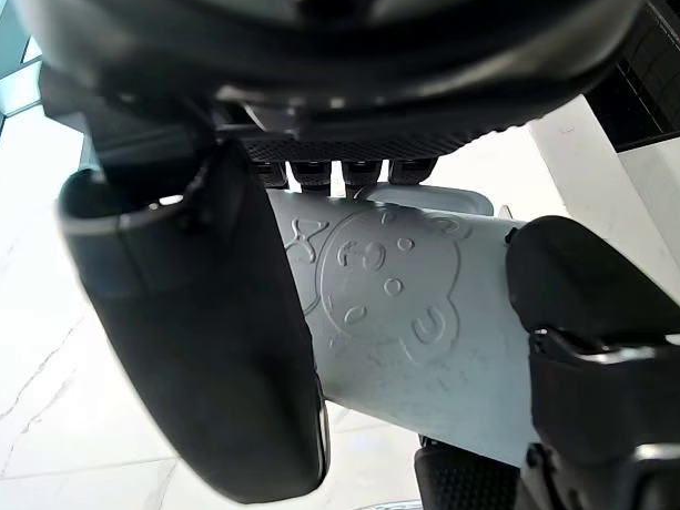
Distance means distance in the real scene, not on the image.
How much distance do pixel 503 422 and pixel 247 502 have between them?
59mm

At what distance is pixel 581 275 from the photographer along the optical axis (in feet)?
0.196

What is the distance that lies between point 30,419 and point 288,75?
68.9 centimetres

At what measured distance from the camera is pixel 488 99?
0.051 meters

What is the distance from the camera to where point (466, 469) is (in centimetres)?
9.0

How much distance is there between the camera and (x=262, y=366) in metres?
0.061

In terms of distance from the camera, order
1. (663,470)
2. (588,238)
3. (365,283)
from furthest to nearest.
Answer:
(365,283), (588,238), (663,470)

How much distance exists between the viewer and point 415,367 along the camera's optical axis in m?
0.083

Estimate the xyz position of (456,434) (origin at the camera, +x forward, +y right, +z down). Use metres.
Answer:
(0.080, 0.028, 0.043)

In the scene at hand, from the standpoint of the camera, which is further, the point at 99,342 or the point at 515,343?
the point at 99,342

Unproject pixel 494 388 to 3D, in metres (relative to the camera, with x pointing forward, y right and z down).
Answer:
(0.077, 0.035, 0.031)

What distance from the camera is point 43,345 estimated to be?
535 millimetres

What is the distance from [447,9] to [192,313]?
0.055m

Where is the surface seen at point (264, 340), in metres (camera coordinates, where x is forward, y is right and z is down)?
(0.060, -0.014, 0.015)

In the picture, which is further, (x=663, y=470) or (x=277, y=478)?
(x=277, y=478)

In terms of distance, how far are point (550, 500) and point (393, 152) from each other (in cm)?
7.4

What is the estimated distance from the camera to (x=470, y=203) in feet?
0.385

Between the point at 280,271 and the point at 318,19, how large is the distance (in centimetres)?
3.8

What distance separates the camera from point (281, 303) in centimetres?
6.1

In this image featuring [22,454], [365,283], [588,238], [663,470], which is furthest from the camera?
[22,454]

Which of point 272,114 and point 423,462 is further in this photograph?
point 423,462

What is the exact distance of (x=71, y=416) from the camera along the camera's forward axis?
46.9 cm

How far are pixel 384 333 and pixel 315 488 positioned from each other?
0.039 m
